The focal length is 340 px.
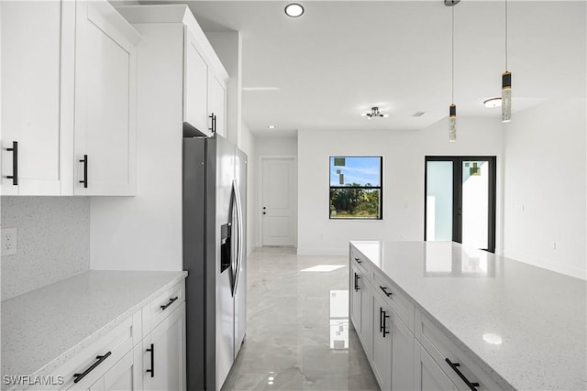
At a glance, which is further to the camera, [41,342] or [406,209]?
[406,209]

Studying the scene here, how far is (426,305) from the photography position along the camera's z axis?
138 cm

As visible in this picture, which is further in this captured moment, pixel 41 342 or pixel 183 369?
pixel 183 369

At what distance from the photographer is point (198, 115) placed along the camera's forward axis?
7.09ft

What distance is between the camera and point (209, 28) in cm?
282

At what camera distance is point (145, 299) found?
1.43 m

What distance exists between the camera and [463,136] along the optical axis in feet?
23.3

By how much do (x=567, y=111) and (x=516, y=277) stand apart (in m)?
5.02

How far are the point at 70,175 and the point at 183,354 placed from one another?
1126 millimetres

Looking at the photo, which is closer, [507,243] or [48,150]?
[48,150]

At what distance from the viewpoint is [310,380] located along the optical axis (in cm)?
234

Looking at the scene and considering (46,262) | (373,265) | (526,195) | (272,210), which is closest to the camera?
(46,262)

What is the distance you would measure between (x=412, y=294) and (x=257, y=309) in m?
2.56

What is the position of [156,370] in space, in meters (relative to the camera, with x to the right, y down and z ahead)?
(-0.62, 0.79, 1.54)

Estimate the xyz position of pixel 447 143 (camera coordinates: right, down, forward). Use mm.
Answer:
(3252, -1107, 7203)

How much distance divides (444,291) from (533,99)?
17.9 feet

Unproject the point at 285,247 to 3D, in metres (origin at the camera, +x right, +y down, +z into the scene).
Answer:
(-0.19, 1.24, 8.08)

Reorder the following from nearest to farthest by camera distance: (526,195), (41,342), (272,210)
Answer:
(41,342) < (526,195) < (272,210)

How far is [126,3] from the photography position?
88.5 inches

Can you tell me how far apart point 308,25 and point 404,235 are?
216 inches

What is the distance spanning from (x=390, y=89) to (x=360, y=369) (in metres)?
3.44

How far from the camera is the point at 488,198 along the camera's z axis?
7211 millimetres

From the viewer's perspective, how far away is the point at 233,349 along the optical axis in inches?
93.5
